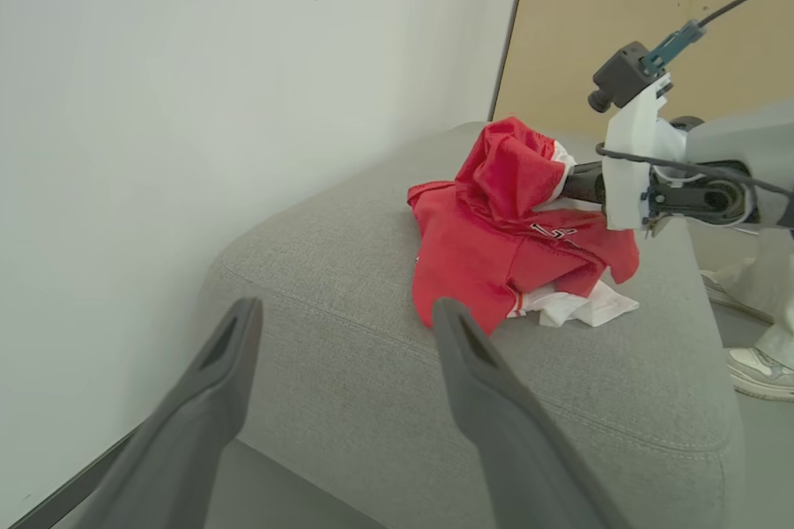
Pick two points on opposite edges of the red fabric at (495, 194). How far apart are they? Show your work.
True size ≈ 13.3 cm
Edge pixels: (475, 143), (532, 289)
Apparent size = sqrt((532 - 475)^2 + (289 - 143)^2) = 157 px
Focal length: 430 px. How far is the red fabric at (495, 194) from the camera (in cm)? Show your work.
Distance = focal length * true size / apparent size = 430 * 13.3 / 157 = 36.4 cm
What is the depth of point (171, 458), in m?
0.064
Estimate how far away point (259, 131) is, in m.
0.615
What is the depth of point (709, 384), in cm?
33.3
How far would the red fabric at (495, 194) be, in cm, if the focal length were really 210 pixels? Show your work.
Distance = focal length * true size / apparent size = 210 * 13.3 / 157 = 17.8 cm
